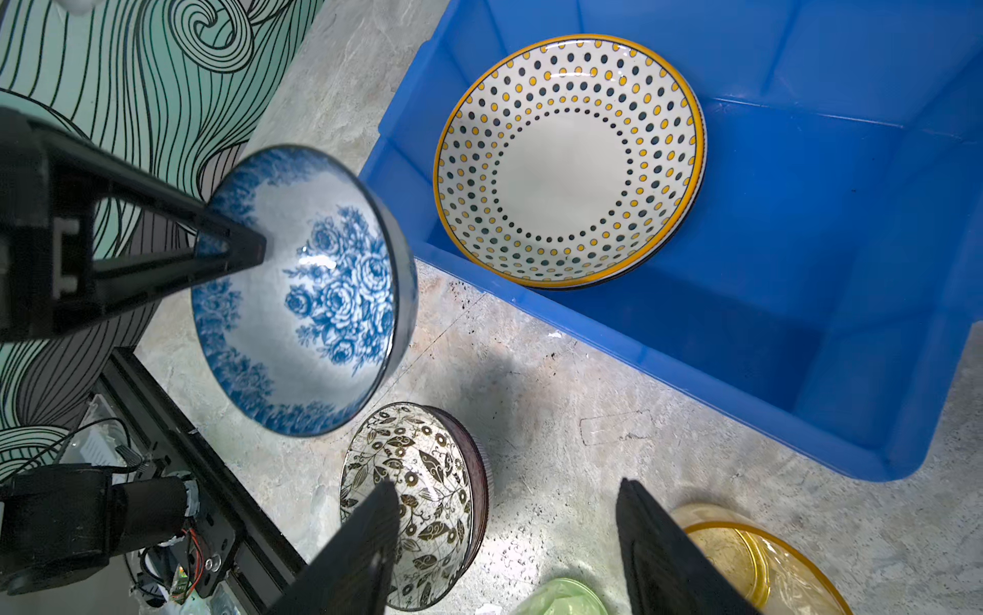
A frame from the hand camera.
Query: Hit the yellow cup from its right side, as seen in the image: would it move toward the picture's middle?
Result: yes
Query: Which border of the image, right or left, is farther from the yellow cup?
Result: left
Query: Which side of the blue bin @ (797, 346) would you tap to send it toward the middle of the picture, right or left?
Result: right
